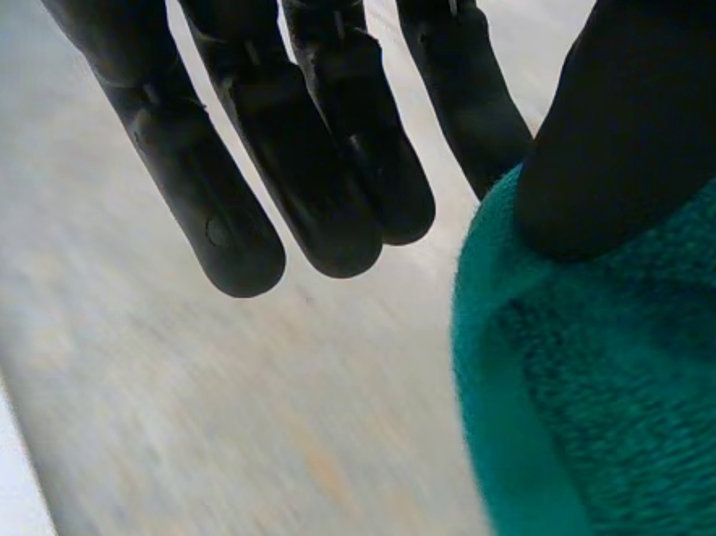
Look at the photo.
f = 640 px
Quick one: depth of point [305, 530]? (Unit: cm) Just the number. 50.1
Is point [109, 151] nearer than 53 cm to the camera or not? no
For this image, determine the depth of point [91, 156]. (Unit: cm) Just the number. 81.8
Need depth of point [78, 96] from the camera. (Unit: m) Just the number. 0.891
